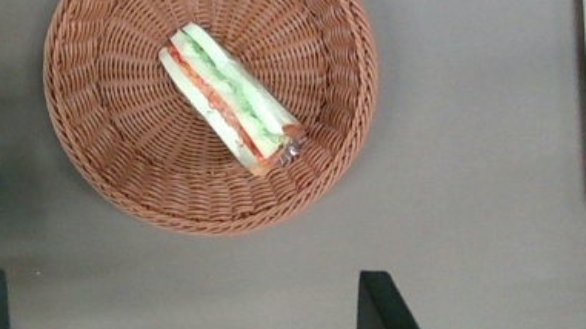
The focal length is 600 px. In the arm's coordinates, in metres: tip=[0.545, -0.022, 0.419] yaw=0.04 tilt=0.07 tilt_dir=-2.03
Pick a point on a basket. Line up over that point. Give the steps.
Basket: at (105, 111)
Where the gripper would land: (228, 56)
Gap right in the picture ≈ -0.121 m
Gap up in the picture ≈ -0.061 m
Picture right, in the arm's axes = (cos(yaw), sin(yaw)) = (cos(0.04), sin(0.04)) = (0.999, 0.040)
Picture up, in the arm's axes = (-sin(yaw), cos(yaw)) = (-0.040, 0.999)
Move = gap right * picture right + gap up * picture up = -0.121 * (0.999, 0.040) + (-0.061) * (-0.040, 0.999) = (-0.118, -0.066) m
Target = tip + move = (0.545, -0.022) + (-0.118, -0.066) = (0.427, -0.088) m
Length of the move = sqrt((-0.118)^2 + (-0.066)^2) = 0.135 m
Lined up before moving (within 0.02 m)? 0.135 >= 0.02, so no
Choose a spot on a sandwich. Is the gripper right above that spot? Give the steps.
Sandwich: at (231, 97)
Where the gripper would land: (228, 56)
Gap right in the picture ≈ 0.003 m
Gap up in the picture ≈ -0.029 m
Picture right, in the arm's axes = (cos(yaw), sin(yaw)) = (cos(0.04), sin(0.04)) = (0.999, 0.040)
Picture up, in the arm's axes = (-sin(yaw), cos(yaw)) = (-0.040, 0.999)
Move = gap right * picture right + gap up * picture up = 0.003 * (0.999, 0.040) + (-0.029) * (-0.040, 0.999) = (0.004, -0.029) m
Target = tip + move = (0.545, -0.022) + (0.004, -0.029) = (0.549, -0.051) m
Length of the move = sqrt(0.004^2 + (-0.029)^2) = 0.029 m
Lined up (within 0.02 m)? 0.029 >= 0.02, so no
